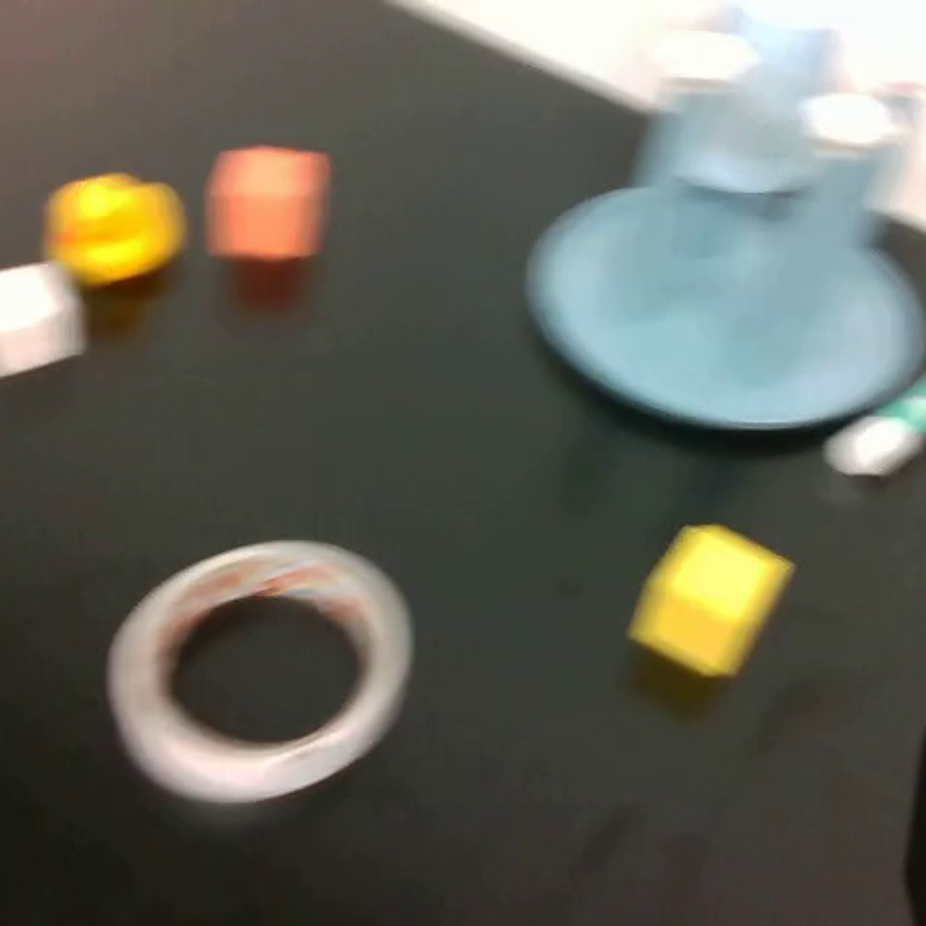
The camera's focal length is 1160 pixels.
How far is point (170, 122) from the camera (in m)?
0.606
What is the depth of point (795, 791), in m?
0.400
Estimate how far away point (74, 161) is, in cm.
57.5
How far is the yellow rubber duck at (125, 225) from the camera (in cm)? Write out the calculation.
Physical size ≈ 6.2 cm
Edges: (46, 241), (182, 214)
Size in pixels = √((182 - 46)² + (241 - 214)²) = 139 px
Distance from the camera = focal length × physical size / size in pixels = 1160 × 6.2 / 139 = 51.7 cm
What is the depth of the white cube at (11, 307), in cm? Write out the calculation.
Physical size ≈ 4.1 cm
Edges: (0, 271), (29, 368)
Size in pixels = √((29 - 0)² + (368 - 271)²) = 101 px
Distance from the camera = focal length × physical size / size in pixels = 1160 × 4.1 / 101 = 47.1 cm
